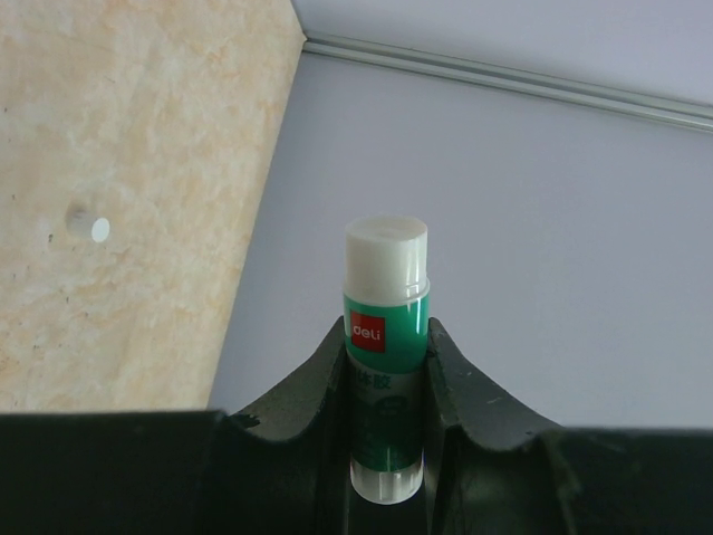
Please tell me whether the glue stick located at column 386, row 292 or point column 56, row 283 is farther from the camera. Point column 56, row 283
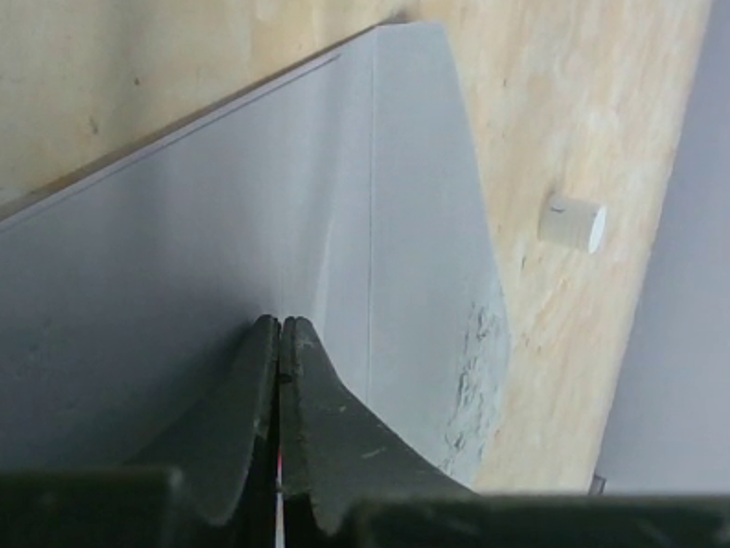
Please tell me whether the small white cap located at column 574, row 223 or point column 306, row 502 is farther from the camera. The small white cap located at column 574, row 223
